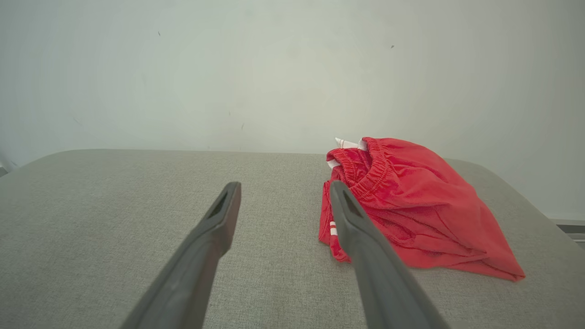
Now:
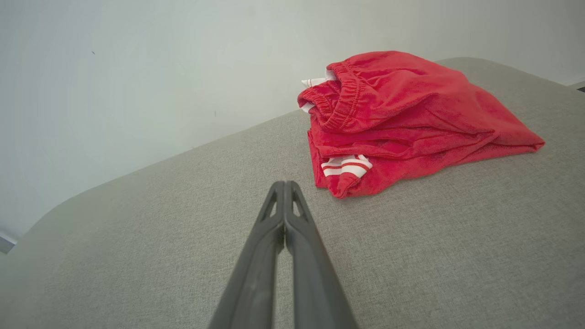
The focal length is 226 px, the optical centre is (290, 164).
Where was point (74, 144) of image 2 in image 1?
[102, 102]
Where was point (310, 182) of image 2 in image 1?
[314, 232]
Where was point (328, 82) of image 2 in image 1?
[358, 150]
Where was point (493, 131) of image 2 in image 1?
[485, 252]
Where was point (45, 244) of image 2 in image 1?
[41, 187]
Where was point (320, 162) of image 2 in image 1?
[329, 218]
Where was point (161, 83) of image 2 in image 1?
[206, 82]
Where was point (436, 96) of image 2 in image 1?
[448, 206]
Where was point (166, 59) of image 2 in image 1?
[220, 64]
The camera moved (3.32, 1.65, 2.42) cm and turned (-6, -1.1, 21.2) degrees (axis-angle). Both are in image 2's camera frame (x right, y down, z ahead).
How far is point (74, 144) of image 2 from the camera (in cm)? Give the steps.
Same point in image 1: (102, 102)
Lens distortion: too large to triangulate
Depth ≈ 61.7 cm
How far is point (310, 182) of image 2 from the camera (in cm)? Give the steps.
Same point in image 1: (314, 232)
Lens distortion: small
Without the rotation = (314, 232) rotated by (6, 1.1, -21.2) degrees = (336, 194)
Shift in x = 336 − 310 = 26 px
Pixels from centre = 336 − 290 = 46 px
Depth = (focal length × move right − pixels from centre × move ahead) ÷ shift = (226 × 3.32 − 46 × 2.42) ÷ 26 = (750.32 − 111.32) ÷ 26 = 639 ÷ 26 = 24.6 cm
